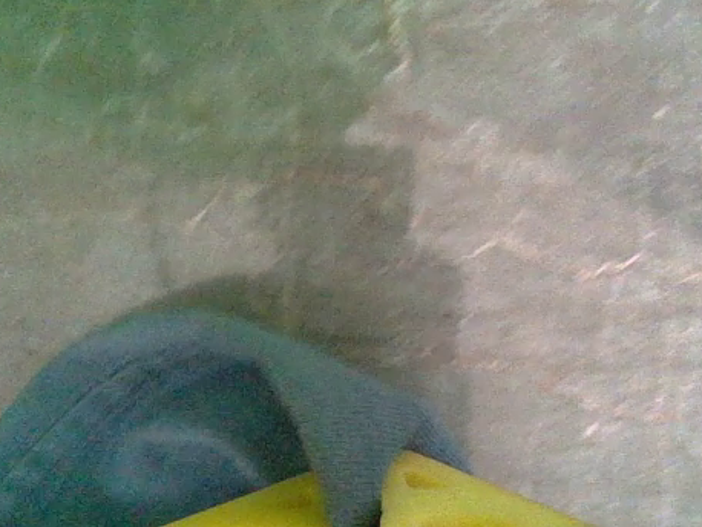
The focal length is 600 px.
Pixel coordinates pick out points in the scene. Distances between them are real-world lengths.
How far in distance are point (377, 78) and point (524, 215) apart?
38 mm

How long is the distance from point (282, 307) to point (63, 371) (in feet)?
0.141

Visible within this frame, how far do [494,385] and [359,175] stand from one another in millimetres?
48

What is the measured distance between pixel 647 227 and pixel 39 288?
0.116m

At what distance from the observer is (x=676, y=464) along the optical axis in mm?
119

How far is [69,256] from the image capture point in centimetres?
11.2

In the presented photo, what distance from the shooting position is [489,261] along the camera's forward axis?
114 millimetres

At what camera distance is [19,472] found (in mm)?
110

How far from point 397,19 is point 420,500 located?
3.24 inches

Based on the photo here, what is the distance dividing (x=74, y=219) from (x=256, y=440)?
0.053 meters

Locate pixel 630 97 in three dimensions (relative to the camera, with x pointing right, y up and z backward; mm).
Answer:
(52, 31, -112)

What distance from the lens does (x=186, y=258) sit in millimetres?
113

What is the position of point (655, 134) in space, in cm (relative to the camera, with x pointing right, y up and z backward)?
(5.7, 2.4, -11.3)

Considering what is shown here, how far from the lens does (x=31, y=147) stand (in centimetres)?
11.0

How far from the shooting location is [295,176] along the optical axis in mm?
112

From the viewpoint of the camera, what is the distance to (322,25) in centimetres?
10.9

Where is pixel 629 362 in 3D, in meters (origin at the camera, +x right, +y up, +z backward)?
(0.054, -0.019, -0.117)

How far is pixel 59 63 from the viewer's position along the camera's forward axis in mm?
109
